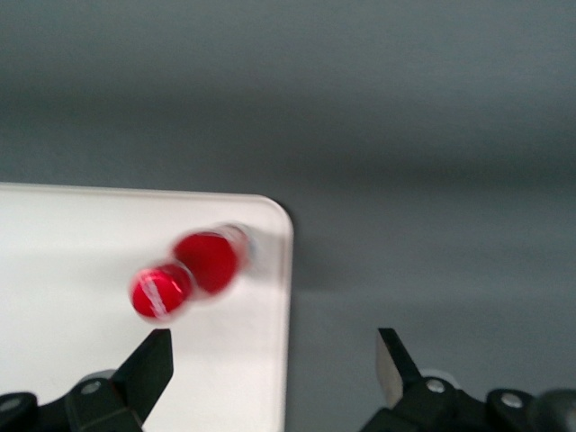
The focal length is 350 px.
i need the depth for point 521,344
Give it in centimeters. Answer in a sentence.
Seen from the camera, point 521,344 lies at a depth of 35.9 centimeters.
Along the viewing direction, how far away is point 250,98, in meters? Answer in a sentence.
Measured from the camera, point 250,98 is 0.356 meters away.
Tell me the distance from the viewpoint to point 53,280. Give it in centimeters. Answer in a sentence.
The distance from the camera to point 53,280 is 35.9 centimeters.
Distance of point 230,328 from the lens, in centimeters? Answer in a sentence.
The camera sees point 230,328 at a depth of 36.0 centimeters.
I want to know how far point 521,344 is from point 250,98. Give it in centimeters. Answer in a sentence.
The actual distance between point 521,344 and point 250,98 is close to 38.0 centimeters.
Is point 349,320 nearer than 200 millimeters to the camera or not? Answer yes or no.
No
